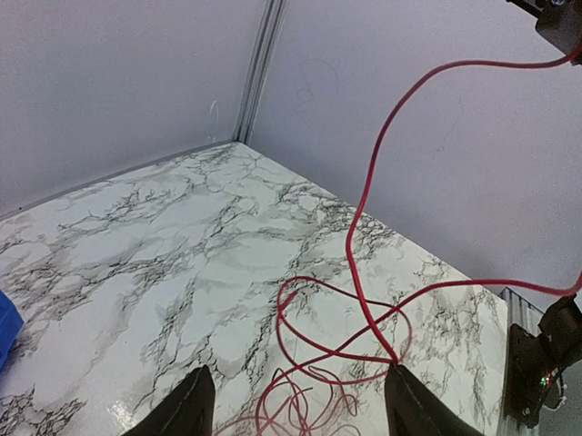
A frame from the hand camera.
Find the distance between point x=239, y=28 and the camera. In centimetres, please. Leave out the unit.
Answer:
55.4
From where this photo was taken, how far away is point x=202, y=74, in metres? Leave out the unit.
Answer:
0.553
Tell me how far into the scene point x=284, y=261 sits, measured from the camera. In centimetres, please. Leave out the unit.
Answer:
43.0
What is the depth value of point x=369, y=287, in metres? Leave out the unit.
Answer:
0.435
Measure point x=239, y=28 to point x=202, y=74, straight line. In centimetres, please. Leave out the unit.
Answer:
13.1
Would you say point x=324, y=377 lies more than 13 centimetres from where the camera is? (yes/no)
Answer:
yes
